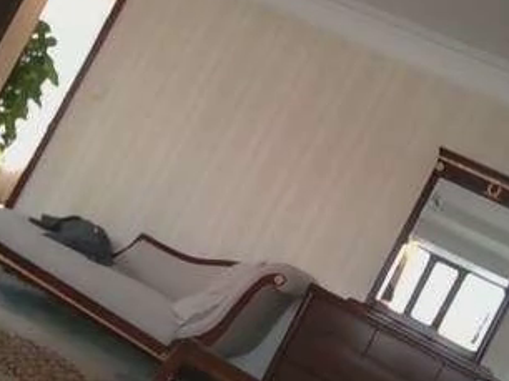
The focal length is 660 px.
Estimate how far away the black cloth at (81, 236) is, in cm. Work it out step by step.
Actual size ≈ 46.5 cm
Opposite edges: (43, 216), (112, 252)
Size in pixels = √((112 - 43)² + (252 - 216)²) = 78 px
Distance = focal length × actual size / size in pixels = 660 × 46.5 / 78 = 393.5 cm
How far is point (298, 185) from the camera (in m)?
3.898
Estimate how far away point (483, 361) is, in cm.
354.0
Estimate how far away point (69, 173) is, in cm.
421.4
